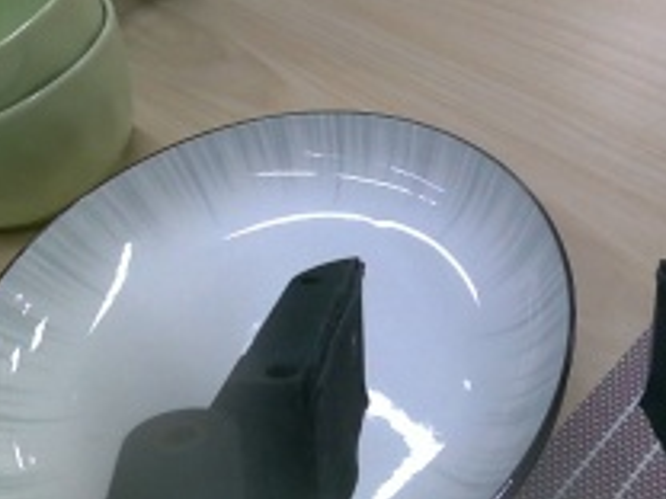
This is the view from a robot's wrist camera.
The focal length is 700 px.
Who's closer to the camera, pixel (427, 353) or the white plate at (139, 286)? pixel (427, 353)
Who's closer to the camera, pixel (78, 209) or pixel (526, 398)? pixel (526, 398)
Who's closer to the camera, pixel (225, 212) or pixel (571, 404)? pixel (571, 404)
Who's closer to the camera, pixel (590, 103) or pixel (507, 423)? pixel (507, 423)
